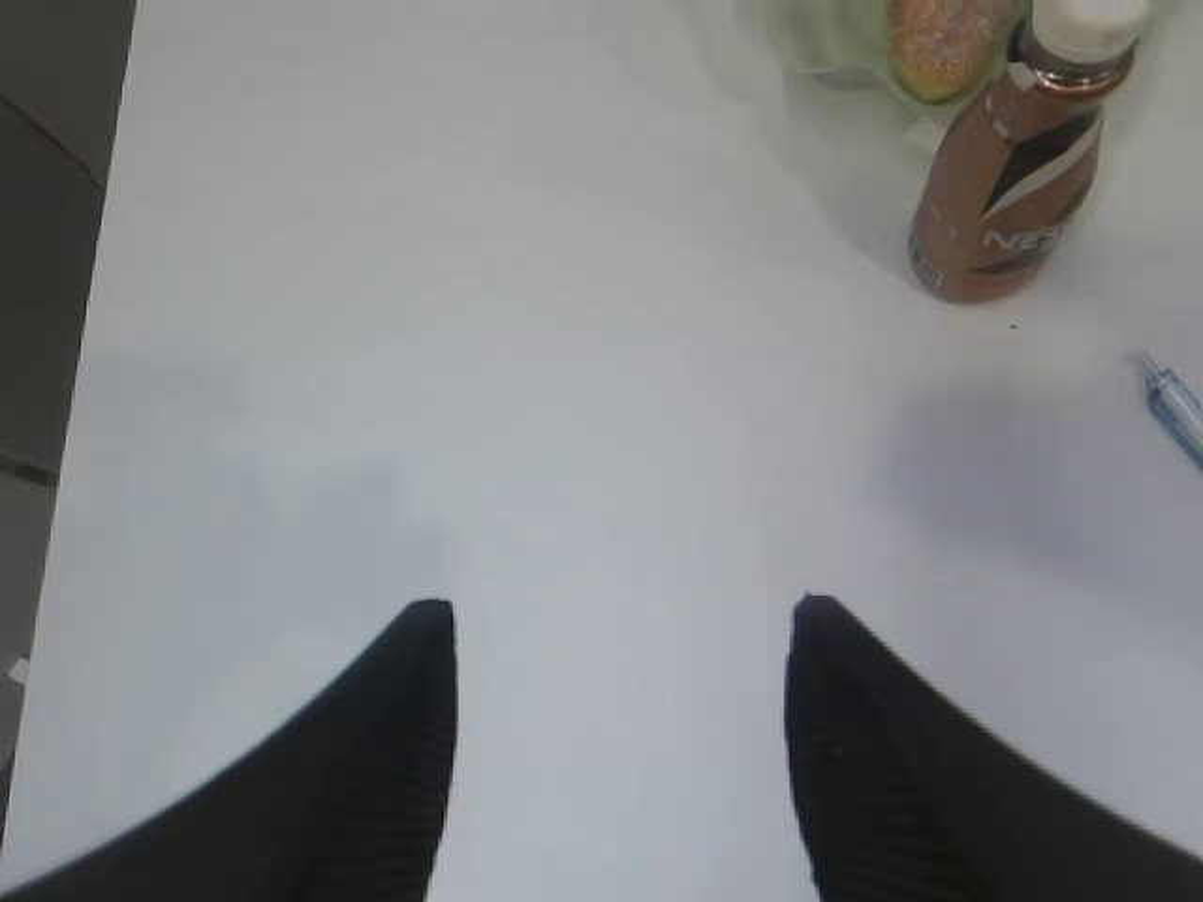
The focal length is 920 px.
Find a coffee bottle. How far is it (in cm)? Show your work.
Pixel: (1017, 160)
Opposite edges: (966, 109), (1095, 173)
Span in the image = sqrt((1095 - 966)^2 + (173 - 109)^2) = 144 px
Real span ≈ 5.2 cm
Depth = focal length * real span / span in the image = 920 * 5.2 / 144 = 33.2 cm
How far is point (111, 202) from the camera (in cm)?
49.9
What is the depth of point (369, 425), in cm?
43.6
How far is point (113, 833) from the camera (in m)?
0.394
